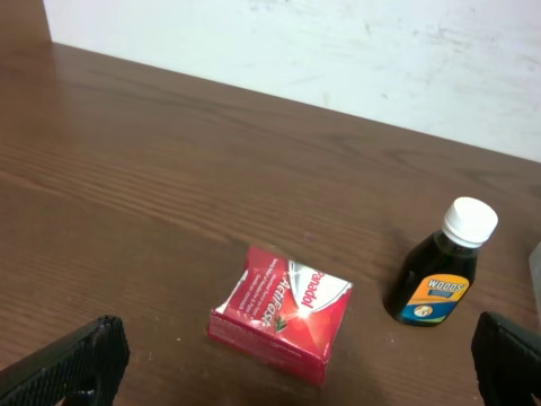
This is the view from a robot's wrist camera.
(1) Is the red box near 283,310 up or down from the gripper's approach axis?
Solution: Down
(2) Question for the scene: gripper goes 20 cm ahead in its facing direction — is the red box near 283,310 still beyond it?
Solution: No
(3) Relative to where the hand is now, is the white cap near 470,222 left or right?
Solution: Right
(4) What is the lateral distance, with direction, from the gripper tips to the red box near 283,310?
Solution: Left 0.5 cm
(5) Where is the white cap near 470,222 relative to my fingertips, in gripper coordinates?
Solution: Right 11.5 cm, down 4.1 cm and forward 13.4 cm
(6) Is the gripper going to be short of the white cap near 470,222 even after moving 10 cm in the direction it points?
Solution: Yes
